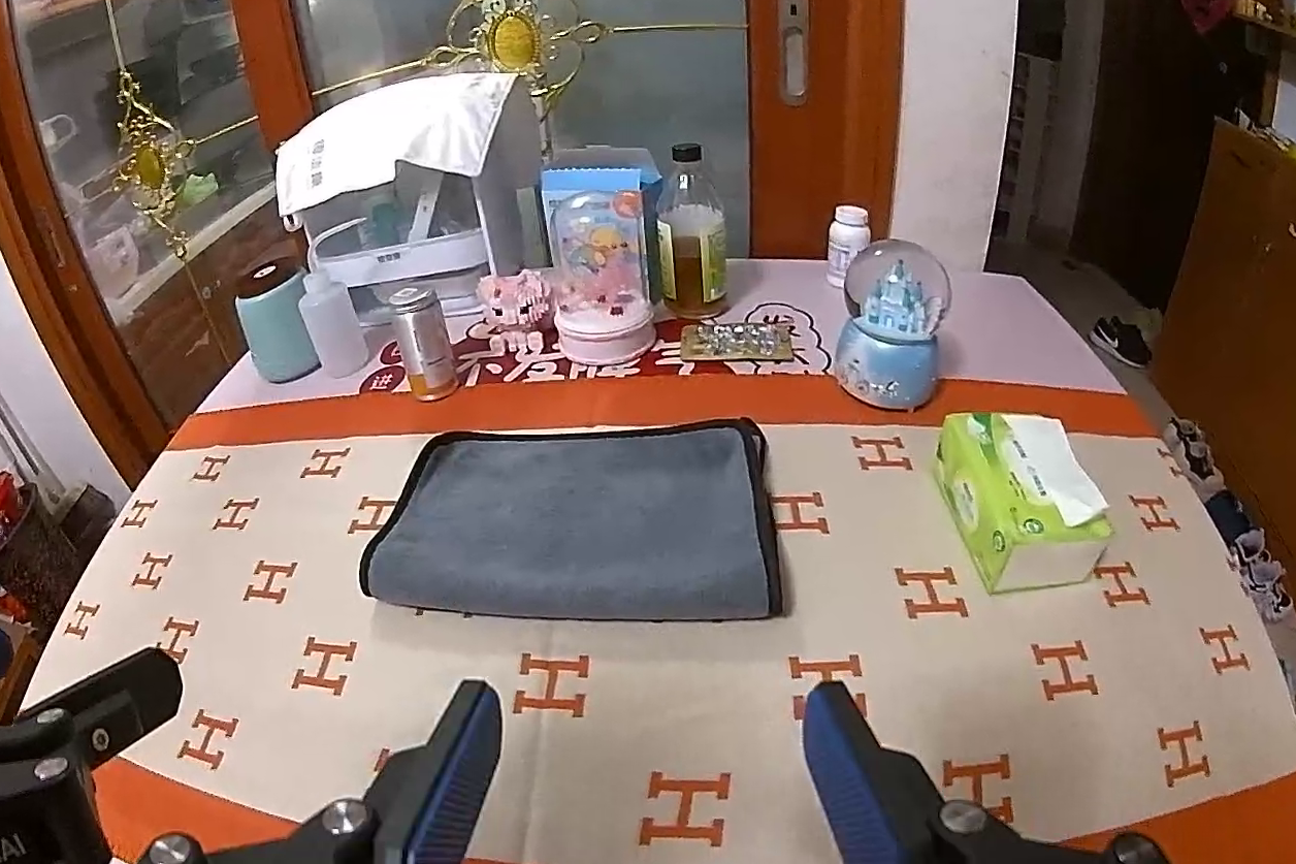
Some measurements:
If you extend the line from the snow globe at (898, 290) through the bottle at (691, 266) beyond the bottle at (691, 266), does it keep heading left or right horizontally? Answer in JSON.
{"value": "left"}
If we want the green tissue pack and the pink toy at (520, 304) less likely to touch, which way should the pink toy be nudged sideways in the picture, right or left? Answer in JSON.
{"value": "left"}
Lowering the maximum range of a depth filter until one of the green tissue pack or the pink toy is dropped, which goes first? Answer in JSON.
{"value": "the pink toy"}
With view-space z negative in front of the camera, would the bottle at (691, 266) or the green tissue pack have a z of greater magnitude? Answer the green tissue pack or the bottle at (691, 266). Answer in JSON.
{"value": "the bottle"}
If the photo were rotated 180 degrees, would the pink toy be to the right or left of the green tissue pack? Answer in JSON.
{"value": "right"}
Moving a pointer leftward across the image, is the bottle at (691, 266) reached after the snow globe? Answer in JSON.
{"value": "yes"}
